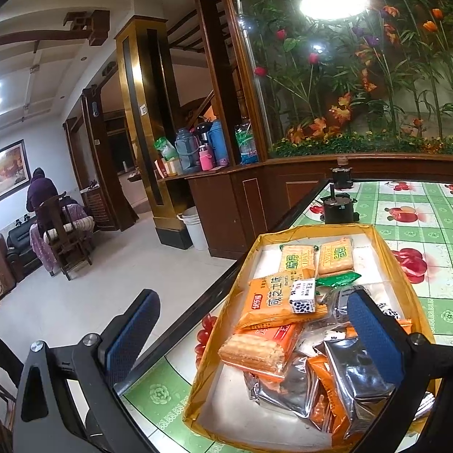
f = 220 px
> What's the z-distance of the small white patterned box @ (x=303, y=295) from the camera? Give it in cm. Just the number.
16.9
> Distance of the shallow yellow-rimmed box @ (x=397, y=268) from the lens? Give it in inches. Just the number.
8.4
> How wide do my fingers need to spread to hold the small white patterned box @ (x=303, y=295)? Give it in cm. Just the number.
2.1
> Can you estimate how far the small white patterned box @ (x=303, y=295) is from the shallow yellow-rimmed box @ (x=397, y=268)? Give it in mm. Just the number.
132
